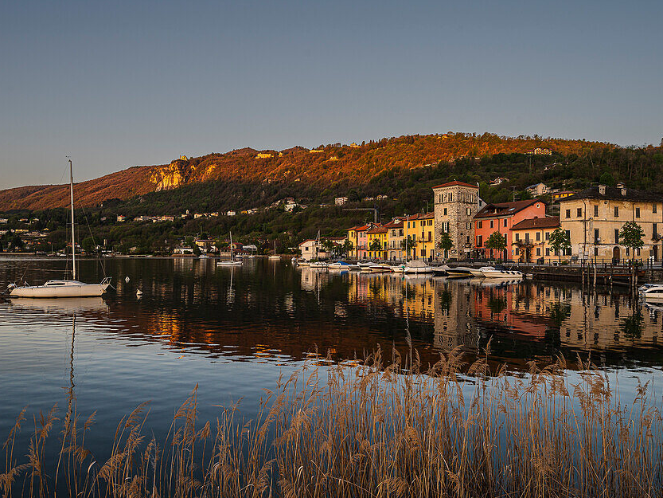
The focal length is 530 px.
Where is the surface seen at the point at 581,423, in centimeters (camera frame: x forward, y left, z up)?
(951, -454, -317)

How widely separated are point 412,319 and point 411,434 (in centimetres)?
2561

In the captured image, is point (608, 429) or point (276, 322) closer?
point (608, 429)

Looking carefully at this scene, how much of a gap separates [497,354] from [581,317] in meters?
14.2

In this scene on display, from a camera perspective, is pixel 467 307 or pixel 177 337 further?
pixel 467 307

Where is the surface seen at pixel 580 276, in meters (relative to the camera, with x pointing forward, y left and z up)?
(58.85, -27.87, -3.15)

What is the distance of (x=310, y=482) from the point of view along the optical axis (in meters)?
6.26

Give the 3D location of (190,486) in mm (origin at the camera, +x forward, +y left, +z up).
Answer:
(5887, 1558, -2630)

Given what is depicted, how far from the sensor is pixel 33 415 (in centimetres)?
1235

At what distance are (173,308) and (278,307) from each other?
716 centimetres

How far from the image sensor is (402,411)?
7474mm

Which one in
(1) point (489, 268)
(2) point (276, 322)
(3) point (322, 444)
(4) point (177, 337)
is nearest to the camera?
(3) point (322, 444)

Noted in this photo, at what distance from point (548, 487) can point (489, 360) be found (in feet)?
40.9

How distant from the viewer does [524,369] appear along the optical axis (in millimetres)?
17041

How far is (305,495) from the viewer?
5894 mm

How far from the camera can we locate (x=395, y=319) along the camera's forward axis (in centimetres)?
3127

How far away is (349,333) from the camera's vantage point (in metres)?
25.7

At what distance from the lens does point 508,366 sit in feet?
56.9

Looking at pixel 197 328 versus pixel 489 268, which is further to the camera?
pixel 489 268

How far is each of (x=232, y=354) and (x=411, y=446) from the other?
15.0 metres

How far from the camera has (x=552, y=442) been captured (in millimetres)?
6851

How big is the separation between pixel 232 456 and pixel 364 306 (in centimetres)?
3053

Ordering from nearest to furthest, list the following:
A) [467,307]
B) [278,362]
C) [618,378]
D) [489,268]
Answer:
1. [618,378]
2. [278,362]
3. [467,307]
4. [489,268]
